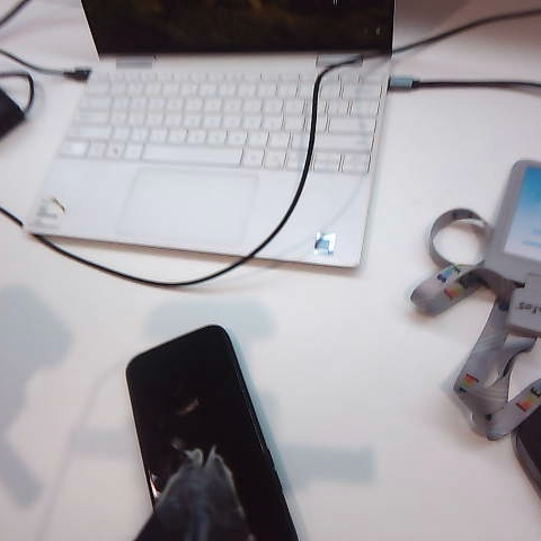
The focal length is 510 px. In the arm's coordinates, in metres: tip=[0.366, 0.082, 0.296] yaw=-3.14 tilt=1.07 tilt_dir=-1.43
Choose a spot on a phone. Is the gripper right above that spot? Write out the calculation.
Phone: at (188, 391)
Going straight down, the gripper lands at: (337, 530)
Gap right in the picture ≈ -0.096 m
Gap up in the picture ≈ 0.083 m
Picture right, in the arm's axes = (cos(yaw), sin(yaw)) = (cos(-3.14), sin(-3.14)) = (-1.000, -0.002)
Picture up, in the arm's axes = (-sin(yaw), cos(yaw)) = (0.002, -1.000)
Move = gap right × picture right + gap up × picture up = -0.096 × (-1.000, -0.002) + 0.083 × (0.002, -1.000) = (0.096, -0.083) m
Goal = tip + move = (0.366, 0.082) + (0.096, -0.083) = (0.462, -0.001) m
Distance to move = √(0.096² + (-0.083)²) = 0.127 m
Lined up (within 0.02 m)? 0.127 ≥ 0.02, so no
